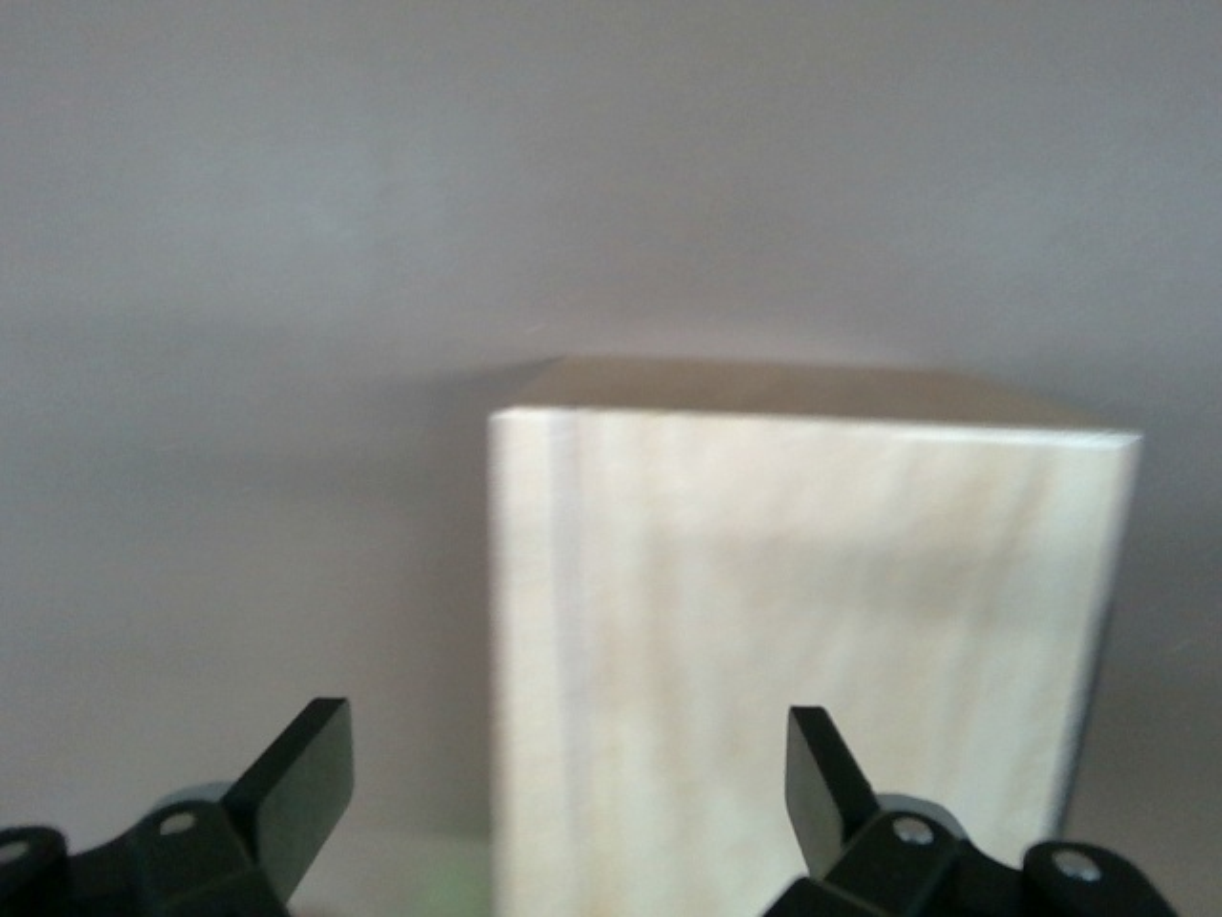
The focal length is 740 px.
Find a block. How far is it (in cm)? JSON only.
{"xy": [732, 543], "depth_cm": 31.9}
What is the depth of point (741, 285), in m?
0.50
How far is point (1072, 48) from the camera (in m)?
0.45
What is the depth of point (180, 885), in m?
0.09
